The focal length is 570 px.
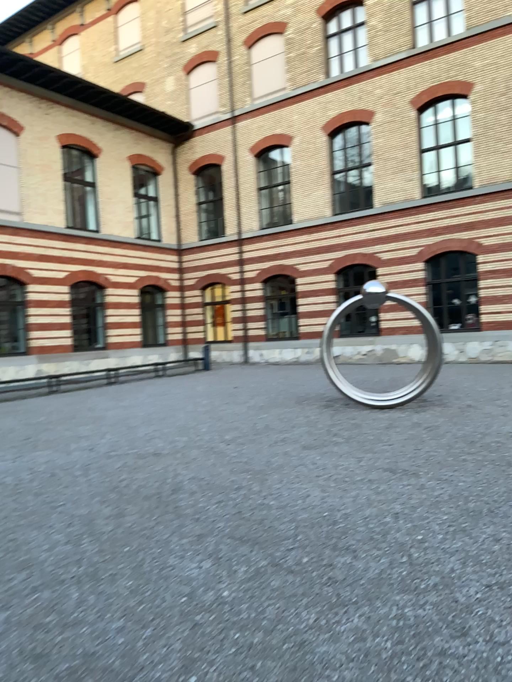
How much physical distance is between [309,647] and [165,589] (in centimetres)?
102

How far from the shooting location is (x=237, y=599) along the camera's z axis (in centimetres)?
317

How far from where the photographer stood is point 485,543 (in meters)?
3.66

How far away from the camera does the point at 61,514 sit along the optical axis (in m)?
4.75

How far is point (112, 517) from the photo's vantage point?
15.1 feet

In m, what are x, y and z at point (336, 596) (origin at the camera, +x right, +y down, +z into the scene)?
(0.45, 1.45, 3.14)

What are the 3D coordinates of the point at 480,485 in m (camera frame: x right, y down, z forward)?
(1.88, 1.27, 4.76)

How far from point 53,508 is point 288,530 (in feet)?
6.90

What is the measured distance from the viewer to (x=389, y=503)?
4566mm

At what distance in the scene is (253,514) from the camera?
453cm

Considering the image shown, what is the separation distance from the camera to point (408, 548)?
3689mm

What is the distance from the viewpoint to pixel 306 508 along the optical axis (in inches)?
181

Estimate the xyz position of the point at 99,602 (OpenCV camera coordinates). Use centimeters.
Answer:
(-88, 152, 321)

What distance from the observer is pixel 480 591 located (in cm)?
307
